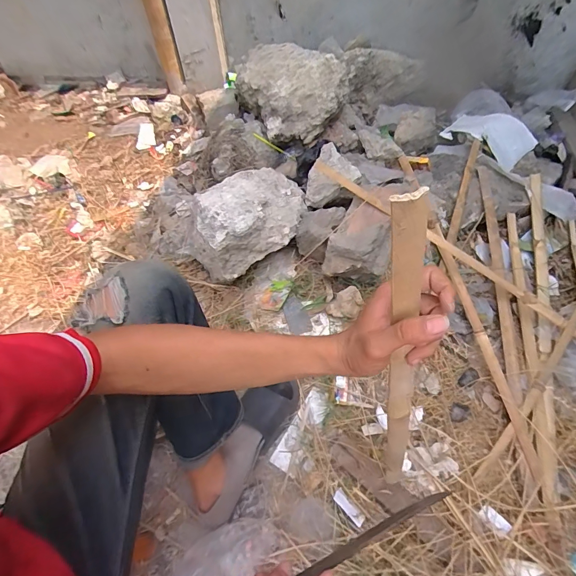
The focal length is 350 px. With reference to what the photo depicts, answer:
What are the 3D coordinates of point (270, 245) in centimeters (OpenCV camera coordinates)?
(-4.6, -11.2, 93.2)

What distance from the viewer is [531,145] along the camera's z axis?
116.1 cm

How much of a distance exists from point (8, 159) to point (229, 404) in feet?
4.25

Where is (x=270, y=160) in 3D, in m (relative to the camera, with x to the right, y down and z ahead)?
(-0.060, -0.428, 1.190)

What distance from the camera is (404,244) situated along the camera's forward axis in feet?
0.81

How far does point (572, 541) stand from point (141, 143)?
1625 mm

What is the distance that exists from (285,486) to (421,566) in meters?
0.28

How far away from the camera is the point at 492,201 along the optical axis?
1004 millimetres

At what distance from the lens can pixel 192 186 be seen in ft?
3.95

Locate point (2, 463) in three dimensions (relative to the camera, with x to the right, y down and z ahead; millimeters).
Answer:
(-614, 377, 762)

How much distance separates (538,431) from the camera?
28.56 inches

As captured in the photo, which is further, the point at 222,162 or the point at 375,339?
the point at 222,162

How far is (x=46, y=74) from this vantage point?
1.49 meters

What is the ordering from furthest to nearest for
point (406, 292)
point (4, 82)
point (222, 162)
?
point (4, 82), point (222, 162), point (406, 292)

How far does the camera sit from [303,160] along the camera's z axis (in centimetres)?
109.4

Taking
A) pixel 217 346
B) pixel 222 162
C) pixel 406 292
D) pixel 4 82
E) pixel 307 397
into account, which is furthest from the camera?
pixel 4 82

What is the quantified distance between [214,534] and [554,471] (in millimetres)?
673

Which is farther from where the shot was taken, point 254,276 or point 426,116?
point 426,116

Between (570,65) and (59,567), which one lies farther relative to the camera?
(570,65)

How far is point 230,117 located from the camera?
1301 millimetres

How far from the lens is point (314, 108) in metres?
1.09

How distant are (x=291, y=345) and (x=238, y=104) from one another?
114.3 centimetres

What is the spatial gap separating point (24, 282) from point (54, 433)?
789mm
